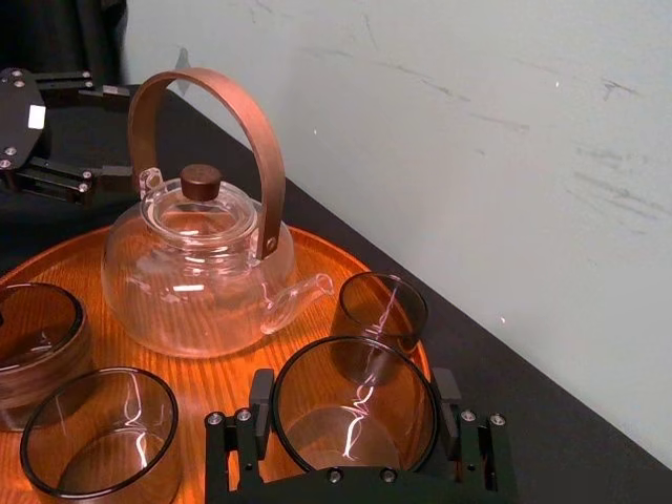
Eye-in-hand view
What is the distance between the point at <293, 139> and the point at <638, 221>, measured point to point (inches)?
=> around 15.6 in
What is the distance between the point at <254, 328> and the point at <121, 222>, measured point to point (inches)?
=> around 4.8 in
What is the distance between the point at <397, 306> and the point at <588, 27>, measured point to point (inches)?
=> around 9.1 in
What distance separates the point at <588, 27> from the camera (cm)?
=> around 27.2 cm
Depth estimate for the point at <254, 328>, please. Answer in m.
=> around 0.293 m
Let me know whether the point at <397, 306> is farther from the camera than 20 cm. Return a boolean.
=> true
